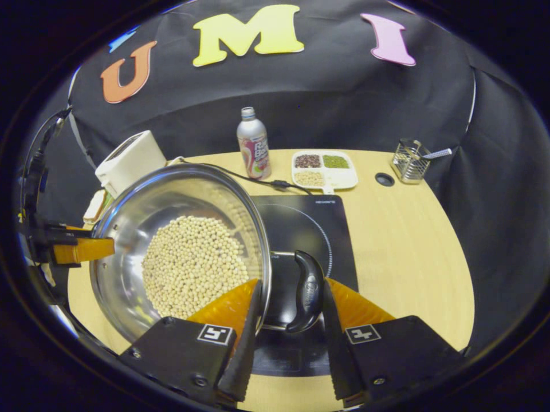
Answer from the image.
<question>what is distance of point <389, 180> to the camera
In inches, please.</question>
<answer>about 15.8 in</answer>
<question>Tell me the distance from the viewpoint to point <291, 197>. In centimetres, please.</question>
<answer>about 33.7 cm</answer>
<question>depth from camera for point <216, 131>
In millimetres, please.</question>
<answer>about 579 mm</answer>
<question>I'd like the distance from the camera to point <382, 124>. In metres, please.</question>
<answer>about 0.501 m</answer>
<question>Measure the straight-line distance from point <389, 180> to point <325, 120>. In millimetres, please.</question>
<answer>about 304 mm</answer>
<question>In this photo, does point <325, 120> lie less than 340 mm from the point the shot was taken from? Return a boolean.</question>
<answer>false</answer>
